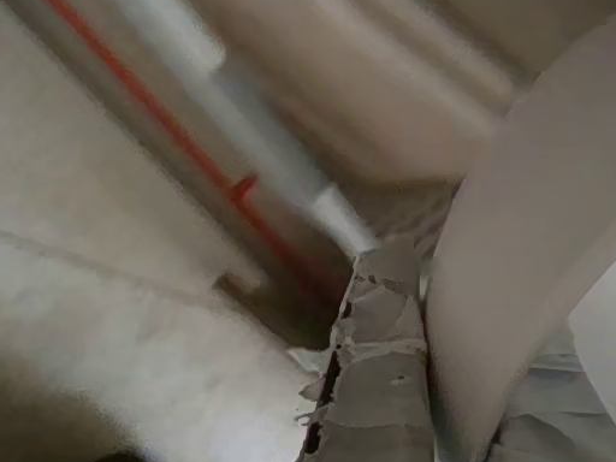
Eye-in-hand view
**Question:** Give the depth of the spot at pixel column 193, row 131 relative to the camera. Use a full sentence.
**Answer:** The range from the camera to the spot at pixel column 193, row 131 is 56.2 centimetres.

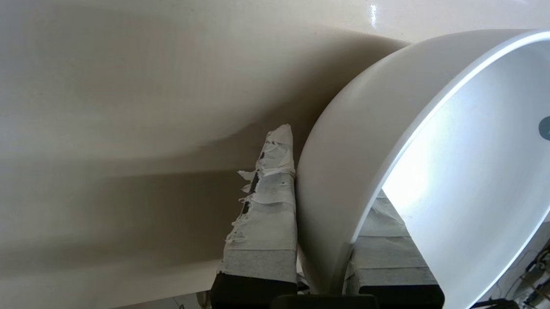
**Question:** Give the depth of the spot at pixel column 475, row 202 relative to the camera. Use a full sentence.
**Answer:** The range from the camera to the spot at pixel column 475, row 202 is 19.9 centimetres.

